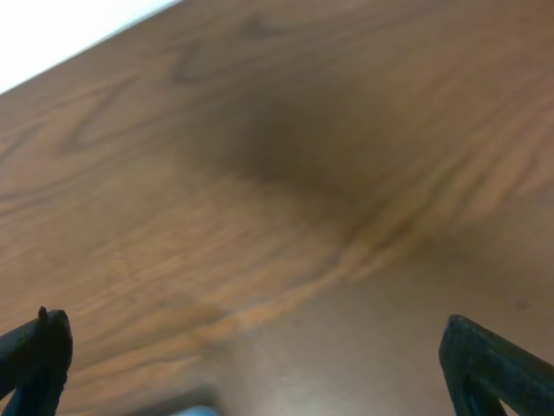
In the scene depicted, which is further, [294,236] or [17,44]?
[17,44]

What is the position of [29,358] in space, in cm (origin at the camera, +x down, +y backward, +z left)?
(3.2, -7.6, 5.2)

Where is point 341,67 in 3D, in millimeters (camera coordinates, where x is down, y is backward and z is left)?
(-138, -372, -63)

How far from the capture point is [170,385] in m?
0.30

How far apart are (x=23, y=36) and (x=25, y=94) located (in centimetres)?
6.7

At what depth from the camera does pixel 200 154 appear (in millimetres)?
360

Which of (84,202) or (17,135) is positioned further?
(17,135)

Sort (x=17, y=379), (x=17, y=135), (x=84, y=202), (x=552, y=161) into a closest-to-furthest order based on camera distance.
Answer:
1. (x=17, y=379)
2. (x=552, y=161)
3. (x=84, y=202)
4. (x=17, y=135)

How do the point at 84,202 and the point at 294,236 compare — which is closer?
the point at 294,236

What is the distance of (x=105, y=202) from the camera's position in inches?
14.00

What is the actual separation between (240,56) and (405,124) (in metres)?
0.18

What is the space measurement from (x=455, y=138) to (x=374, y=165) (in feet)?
0.25

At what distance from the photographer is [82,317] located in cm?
32.7

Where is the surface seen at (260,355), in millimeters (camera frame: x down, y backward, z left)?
(120, -306, 14)

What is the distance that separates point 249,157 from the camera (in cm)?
35.5

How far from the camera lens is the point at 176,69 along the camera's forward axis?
39.0 centimetres

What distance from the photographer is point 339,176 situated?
34.2 cm

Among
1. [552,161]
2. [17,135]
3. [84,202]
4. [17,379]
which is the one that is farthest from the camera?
[17,135]

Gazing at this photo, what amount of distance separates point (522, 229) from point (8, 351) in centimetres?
35.2

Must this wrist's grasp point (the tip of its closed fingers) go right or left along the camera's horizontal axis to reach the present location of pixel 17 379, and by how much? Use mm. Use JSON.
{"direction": "left", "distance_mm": 47}

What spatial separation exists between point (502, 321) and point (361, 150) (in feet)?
0.58

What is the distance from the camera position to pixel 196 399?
0.988ft

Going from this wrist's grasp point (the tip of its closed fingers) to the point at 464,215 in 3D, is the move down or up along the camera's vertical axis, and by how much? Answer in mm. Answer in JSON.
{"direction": "up", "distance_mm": 28}

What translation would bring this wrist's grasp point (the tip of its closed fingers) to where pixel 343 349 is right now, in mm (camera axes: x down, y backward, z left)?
(78, -207, -58)

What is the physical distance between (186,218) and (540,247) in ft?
0.98

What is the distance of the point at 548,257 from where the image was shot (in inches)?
12.11

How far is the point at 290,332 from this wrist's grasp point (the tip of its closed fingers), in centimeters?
22.6
